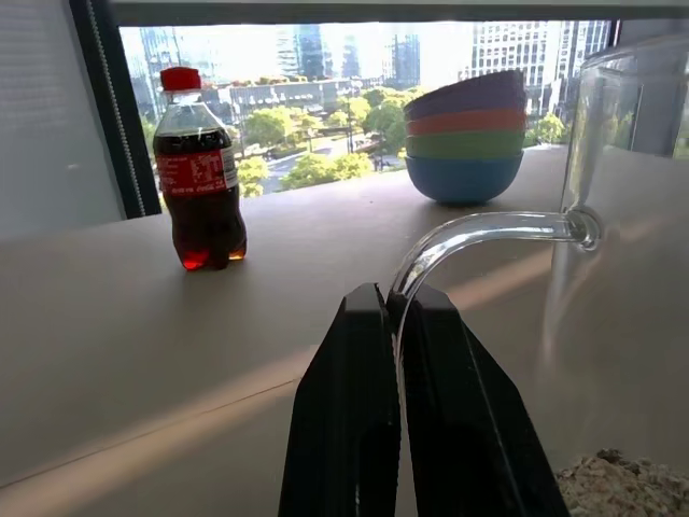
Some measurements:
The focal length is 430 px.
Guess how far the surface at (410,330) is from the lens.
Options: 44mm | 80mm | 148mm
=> 80mm
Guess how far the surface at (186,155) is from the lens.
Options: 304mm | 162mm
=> 304mm
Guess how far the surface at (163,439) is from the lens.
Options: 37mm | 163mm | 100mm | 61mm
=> 163mm
